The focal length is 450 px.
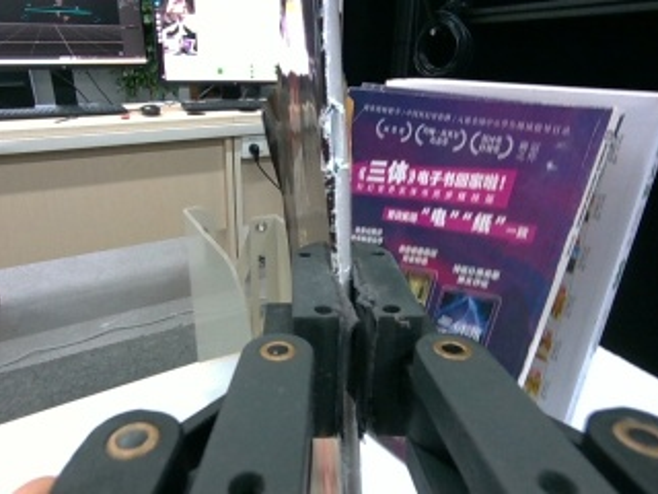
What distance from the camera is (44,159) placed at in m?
1.245

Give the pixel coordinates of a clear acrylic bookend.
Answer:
(221, 278)

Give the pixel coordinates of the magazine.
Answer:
(332,132)

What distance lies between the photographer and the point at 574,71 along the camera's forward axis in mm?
1082

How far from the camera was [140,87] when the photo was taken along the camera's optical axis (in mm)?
1941

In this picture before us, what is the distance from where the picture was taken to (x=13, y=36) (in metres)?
1.441

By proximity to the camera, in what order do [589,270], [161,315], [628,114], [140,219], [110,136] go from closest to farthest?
[628,114], [589,270], [110,136], [140,219], [161,315]

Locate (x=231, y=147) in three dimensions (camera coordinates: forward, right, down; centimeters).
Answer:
(157.1, -34.9, -35.5)

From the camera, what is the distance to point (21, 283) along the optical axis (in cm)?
187.5

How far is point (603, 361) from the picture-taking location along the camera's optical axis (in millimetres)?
468

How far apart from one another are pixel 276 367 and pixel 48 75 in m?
2.010

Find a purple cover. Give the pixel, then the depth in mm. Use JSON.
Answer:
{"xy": [461, 237], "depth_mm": 304}

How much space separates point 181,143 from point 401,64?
0.752 m

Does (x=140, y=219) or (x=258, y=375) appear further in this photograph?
(x=140, y=219)

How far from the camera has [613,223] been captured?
0.288 m

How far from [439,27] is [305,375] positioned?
54.42 inches

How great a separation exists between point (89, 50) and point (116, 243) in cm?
75.0

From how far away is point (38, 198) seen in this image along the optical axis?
1275mm

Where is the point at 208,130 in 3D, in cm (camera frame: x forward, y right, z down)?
(147.8, -40.6, -39.0)

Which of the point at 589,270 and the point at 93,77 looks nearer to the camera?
the point at 589,270
